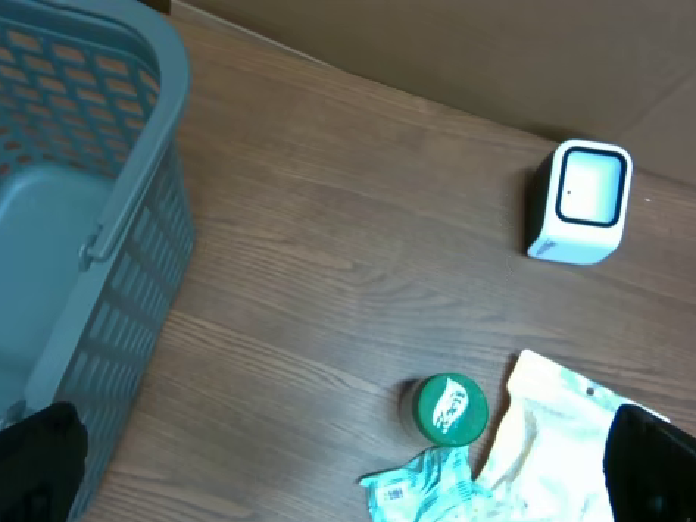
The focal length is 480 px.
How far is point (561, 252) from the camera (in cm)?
54.9
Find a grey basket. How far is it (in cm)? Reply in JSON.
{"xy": [25, 237], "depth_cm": 52.9}
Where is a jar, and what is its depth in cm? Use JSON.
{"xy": [445, 405], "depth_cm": 43.5}
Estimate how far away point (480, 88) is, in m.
0.606
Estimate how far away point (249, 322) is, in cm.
53.4
